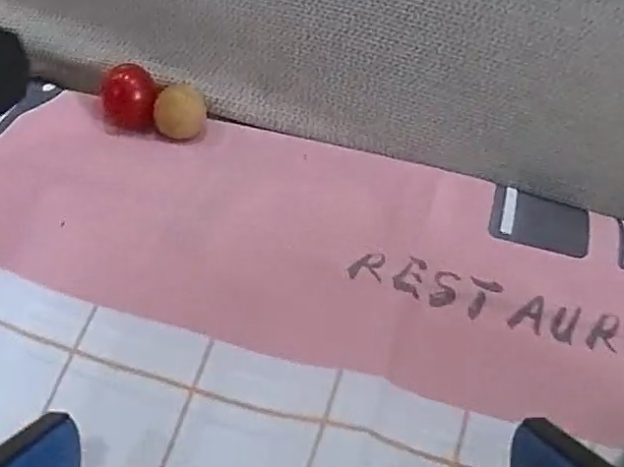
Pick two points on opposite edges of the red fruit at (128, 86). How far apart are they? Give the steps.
True size ≈ 3.3 cm
Opposite edges: (122, 128), (133, 63)
Size in the image = √((133 - 122)² + (128 - 63)²) = 66 px
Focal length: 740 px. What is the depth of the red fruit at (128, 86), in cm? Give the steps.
Distance from the camera = focal length · true size / size in the image = 740 · 3.3 / 66 = 37.0 cm
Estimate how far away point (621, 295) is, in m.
0.292
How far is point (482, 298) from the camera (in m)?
0.289
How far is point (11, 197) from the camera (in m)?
0.311
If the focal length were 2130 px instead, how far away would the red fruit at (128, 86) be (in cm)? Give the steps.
Distance from the camera = focal length · true size / size in the image = 2130 · 3.3 / 66 = 106.5 cm
